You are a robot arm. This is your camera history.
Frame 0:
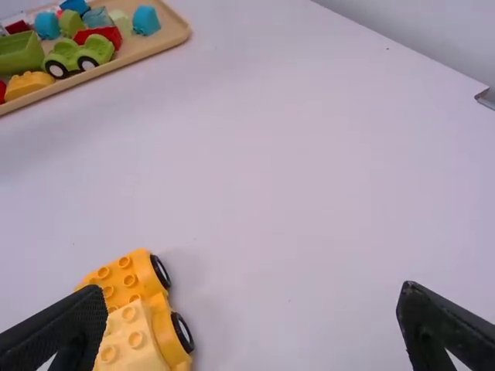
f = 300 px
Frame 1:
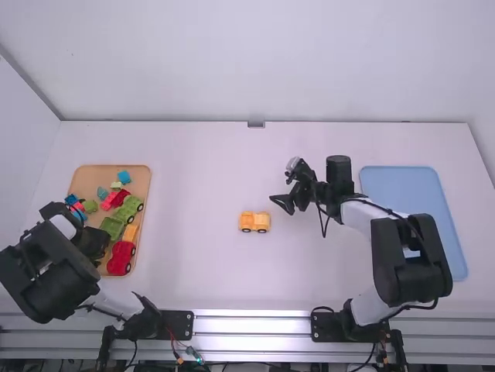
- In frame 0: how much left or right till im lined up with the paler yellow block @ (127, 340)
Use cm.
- left 7.0 cm
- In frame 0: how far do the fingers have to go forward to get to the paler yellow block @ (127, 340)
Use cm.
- 4.7 cm
